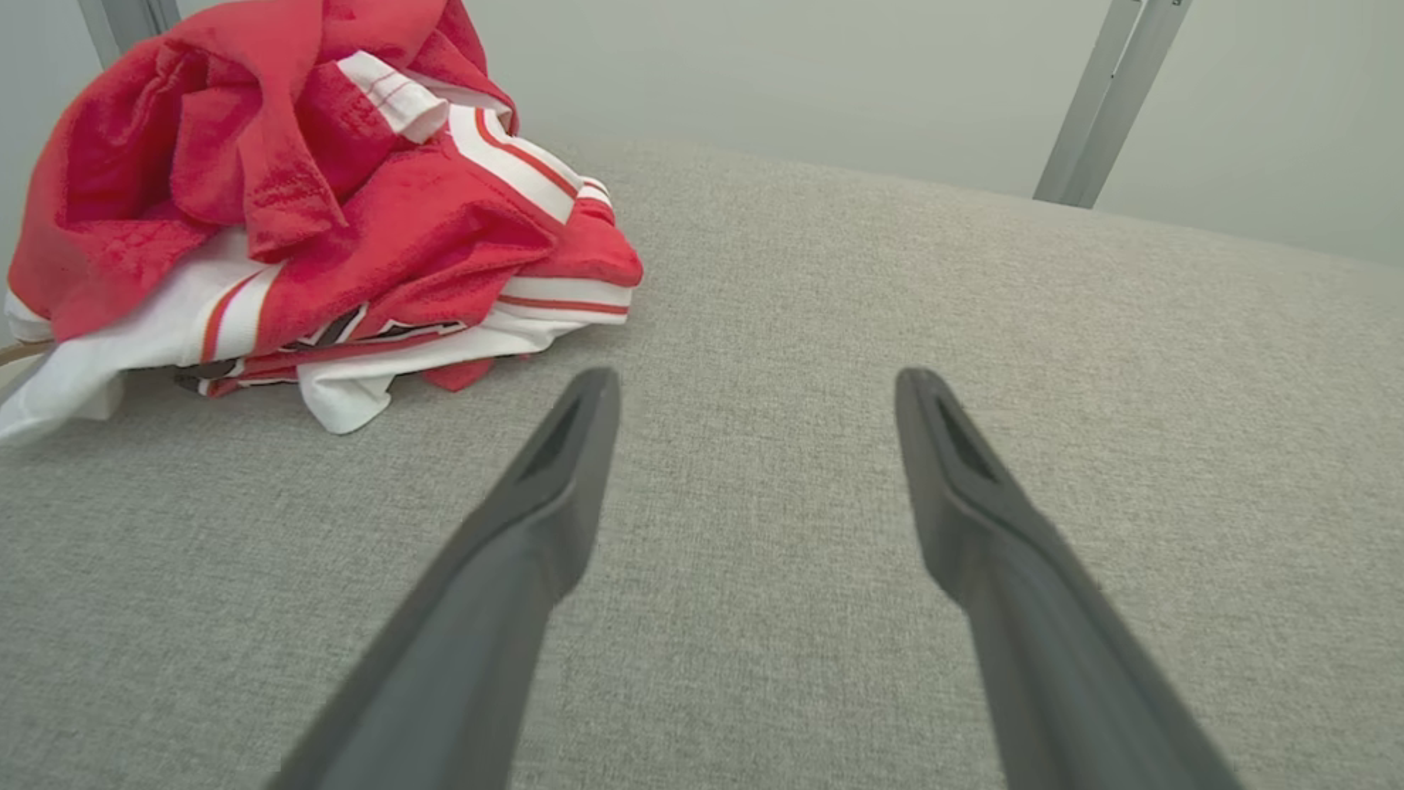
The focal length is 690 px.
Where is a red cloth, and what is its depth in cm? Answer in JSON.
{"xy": [220, 135], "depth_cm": 22.3}
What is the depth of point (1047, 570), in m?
0.070
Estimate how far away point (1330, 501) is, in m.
0.260
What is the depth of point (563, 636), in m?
0.194
